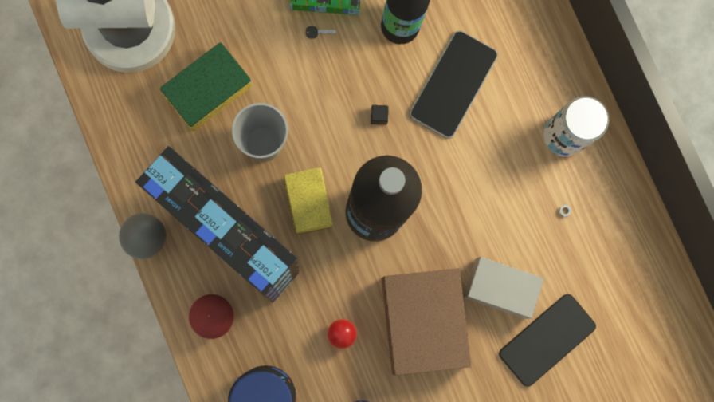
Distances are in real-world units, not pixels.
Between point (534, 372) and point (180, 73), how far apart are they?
67.7 cm

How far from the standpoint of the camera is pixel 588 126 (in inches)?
54.46

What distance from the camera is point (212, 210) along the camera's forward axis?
1169 millimetres

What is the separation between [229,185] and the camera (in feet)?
4.824

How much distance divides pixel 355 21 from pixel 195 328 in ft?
1.702

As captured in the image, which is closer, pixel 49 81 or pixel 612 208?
pixel 612 208

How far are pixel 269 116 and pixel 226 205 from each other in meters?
0.288

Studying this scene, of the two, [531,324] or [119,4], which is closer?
[119,4]

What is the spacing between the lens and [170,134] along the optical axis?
1.476 m

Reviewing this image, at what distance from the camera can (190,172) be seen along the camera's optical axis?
1174 millimetres

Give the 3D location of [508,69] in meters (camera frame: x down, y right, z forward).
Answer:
(-0.200, 0.231, 1.515)

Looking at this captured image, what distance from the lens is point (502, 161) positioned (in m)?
1.496

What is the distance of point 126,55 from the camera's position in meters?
1.453

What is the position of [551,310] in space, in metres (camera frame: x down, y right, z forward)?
(0.162, 0.287, 1.461)

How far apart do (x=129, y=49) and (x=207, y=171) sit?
0.211 meters

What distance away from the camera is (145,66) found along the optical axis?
4.819 ft

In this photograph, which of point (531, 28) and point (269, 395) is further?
point (531, 28)
